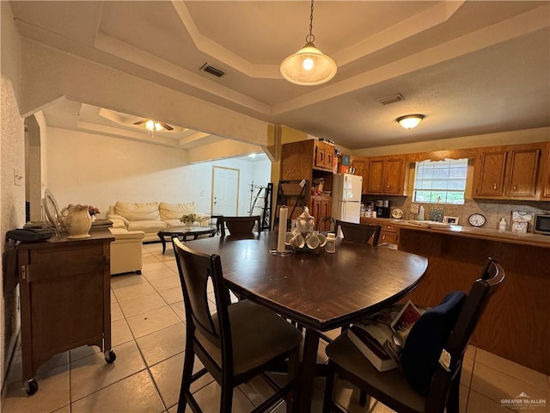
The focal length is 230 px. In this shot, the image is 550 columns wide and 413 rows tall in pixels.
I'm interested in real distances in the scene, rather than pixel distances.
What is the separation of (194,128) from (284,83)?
1.28m

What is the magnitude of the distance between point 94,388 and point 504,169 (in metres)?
5.32

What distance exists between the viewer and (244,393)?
1.47 meters

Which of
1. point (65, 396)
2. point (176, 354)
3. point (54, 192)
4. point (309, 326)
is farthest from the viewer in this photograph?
point (54, 192)

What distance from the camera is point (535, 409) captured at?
1438 millimetres

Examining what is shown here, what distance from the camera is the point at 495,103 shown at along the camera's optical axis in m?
2.71

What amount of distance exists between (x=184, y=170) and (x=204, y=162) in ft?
2.53

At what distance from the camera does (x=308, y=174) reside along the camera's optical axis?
362 centimetres

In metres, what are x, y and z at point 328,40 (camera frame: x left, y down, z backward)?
(-0.47, -1.47, -2.03)

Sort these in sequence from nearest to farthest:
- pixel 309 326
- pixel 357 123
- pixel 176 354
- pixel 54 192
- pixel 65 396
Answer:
pixel 309 326 → pixel 65 396 → pixel 176 354 → pixel 357 123 → pixel 54 192

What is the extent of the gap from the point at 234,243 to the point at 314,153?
2.25 meters

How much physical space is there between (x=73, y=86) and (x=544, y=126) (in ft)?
19.5

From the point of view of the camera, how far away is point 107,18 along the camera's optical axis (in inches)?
69.8

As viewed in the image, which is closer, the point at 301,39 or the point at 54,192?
the point at 301,39

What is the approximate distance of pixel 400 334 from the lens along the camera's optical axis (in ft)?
3.44

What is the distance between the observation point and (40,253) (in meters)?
1.41

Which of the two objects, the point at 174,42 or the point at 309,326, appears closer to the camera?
the point at 309,326

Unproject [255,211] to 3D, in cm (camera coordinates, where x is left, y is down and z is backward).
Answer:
(71, 17, -843)

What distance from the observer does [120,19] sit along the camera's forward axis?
1.78 m

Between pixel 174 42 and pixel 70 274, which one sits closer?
pixel 70 274

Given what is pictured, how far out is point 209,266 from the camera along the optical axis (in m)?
0.88

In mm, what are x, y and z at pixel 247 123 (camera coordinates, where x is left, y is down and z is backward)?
(412, -1262, -3500)

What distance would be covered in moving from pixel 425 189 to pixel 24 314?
18.3 feet
